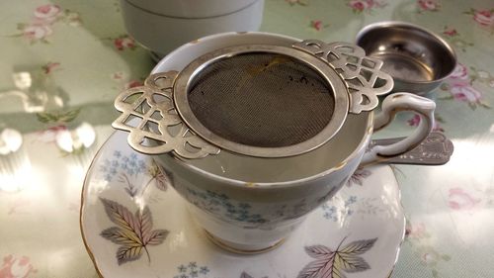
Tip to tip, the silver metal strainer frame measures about 10.1 cm.
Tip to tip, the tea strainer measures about 10.6 cm.
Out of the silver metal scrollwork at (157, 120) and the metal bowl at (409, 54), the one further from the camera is the metal bowl.
